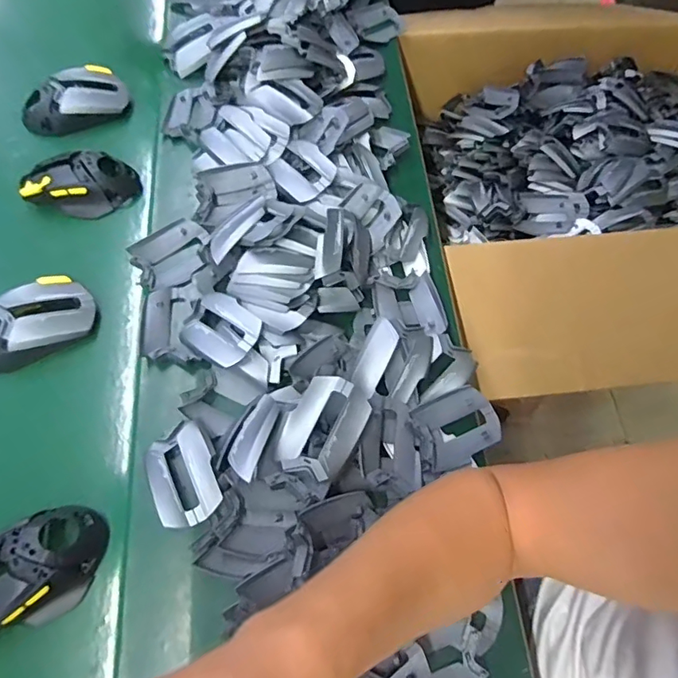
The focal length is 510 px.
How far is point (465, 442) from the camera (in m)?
0.435
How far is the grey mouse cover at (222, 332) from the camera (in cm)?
46.3
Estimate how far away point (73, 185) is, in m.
0.521
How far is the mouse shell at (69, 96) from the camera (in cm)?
58.6
